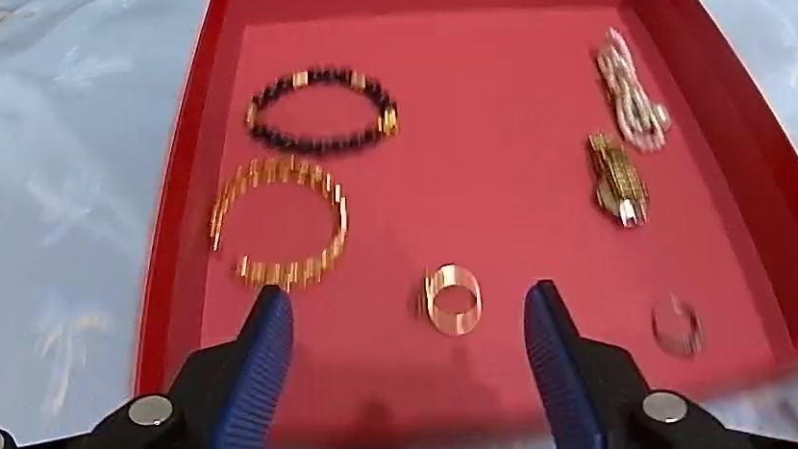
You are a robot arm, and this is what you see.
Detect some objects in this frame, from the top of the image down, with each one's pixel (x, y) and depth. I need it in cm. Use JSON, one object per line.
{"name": "white cord bundle", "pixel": [643, 123], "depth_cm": 26.8}
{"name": "black bead bracelet", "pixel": [386, 125], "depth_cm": 27.2}
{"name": "gold bracelet", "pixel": [291, 169], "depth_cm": 25.4}
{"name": "gold hair clip", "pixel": [619, 190], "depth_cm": 23.9}
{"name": "gold ring", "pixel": [447, 276], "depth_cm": 22.3}
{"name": "silver ring", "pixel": [688, 345], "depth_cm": 20.2}

